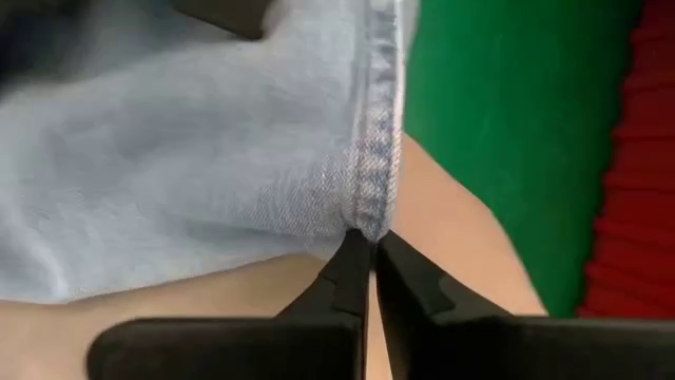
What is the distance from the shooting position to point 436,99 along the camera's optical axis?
185 millimetres

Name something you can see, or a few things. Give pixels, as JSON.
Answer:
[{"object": "beige cloth", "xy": [443, 243]}]

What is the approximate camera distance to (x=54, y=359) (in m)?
0.120

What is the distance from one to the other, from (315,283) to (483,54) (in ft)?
0.583

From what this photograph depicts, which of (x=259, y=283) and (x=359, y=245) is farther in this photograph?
(x=259, y=283)

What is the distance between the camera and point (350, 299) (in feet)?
0.203

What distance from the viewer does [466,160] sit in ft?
0.645

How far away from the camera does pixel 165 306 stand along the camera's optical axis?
0.441 ft

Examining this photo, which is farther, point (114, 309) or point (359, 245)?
point (114, 309)

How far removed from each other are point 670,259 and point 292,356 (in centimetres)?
26.0

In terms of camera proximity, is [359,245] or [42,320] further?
[42,320]

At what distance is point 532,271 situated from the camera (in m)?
0.226

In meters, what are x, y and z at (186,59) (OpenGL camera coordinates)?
(-0.051, 0.044, -0.114)

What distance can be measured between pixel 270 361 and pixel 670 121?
27.5 centimetres

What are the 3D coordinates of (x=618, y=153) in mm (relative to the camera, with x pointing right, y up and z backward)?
(194, 26, -233)

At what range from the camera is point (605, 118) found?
0.755ft

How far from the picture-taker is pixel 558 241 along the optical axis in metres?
0.231

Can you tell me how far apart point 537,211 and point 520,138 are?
0.050 m
